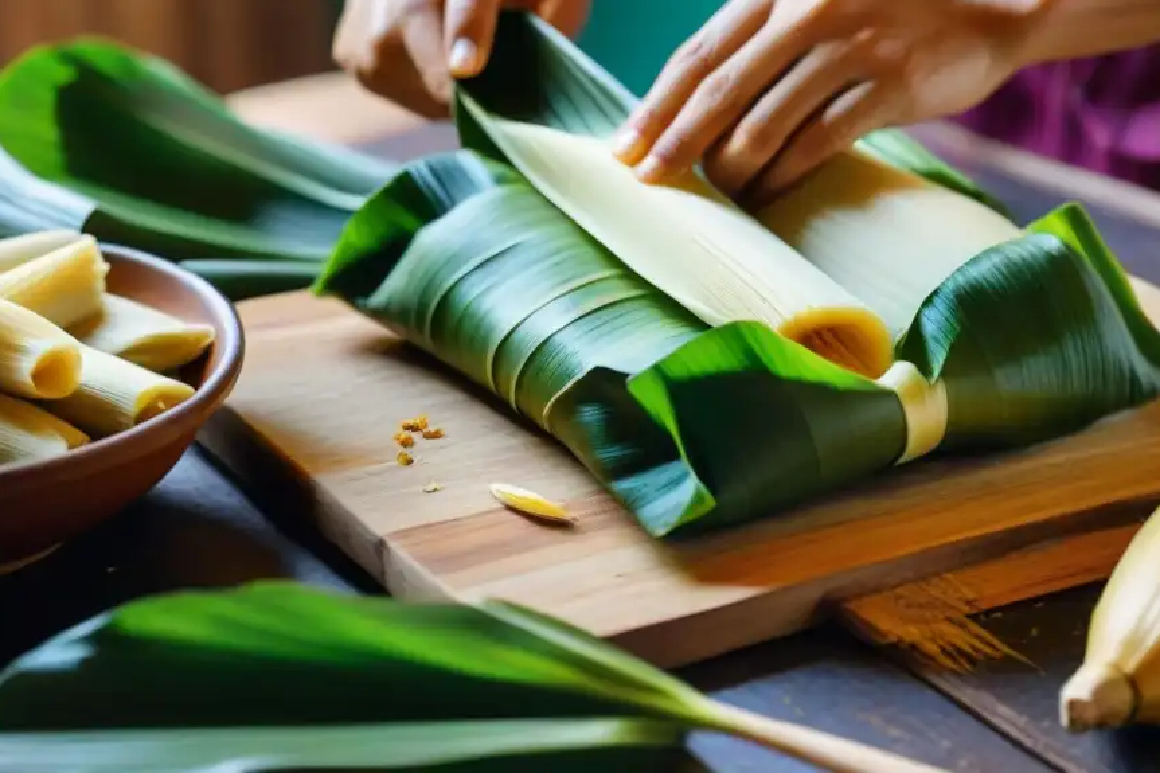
The pale corn husk strip at (x=696, y=248) has a width of four centimetres.
The pale corn husk strip at (x=696, y=248) is at a depth of one hundred two centimetres.
